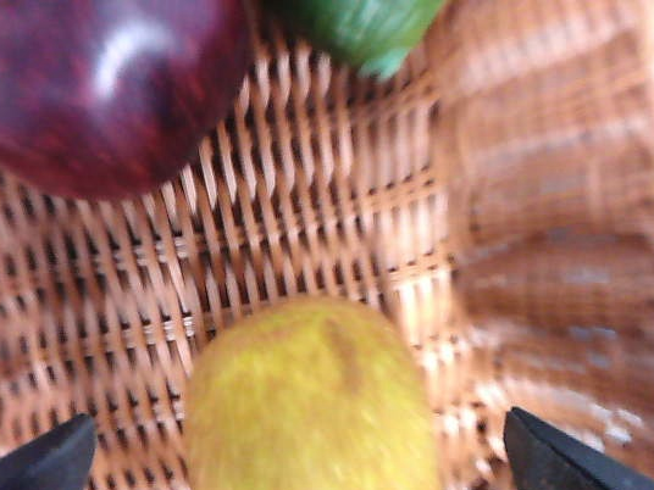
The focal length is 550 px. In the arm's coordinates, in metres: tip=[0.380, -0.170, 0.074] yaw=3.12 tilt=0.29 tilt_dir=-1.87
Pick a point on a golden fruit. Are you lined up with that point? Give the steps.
Golden fruit: at (310, 445)
Going straight down, the gripper lands at: (306, 426)
Offset right in the image ≈ 0.000 m
Offset up in the image ≈ 0.000 m
Image right, in the arm's axes = (cos(yaw), sin(yaw)) = (cos(3.12), sin(3.12)) = (-1.000, 0.022)
Image up, in the arm's axes = (-sin(yaw), cos(yaw)) = (-0.022, -1.000)
Move = offset right × image right + offset up × image up = 0.000 × (-1.000, 0.022) + 0.000 × (-0.022, -1.000) = (0.000, 0.000) m
New position = tip + move = (0.380, -0.170) + (0.000, 0.000) = (0.380, -0.170) m
Length of the move = √(0.000² + 0.000²) = 0.000 m
Lined up (within 0.02 m)? 0.000 < 0.02, so yes
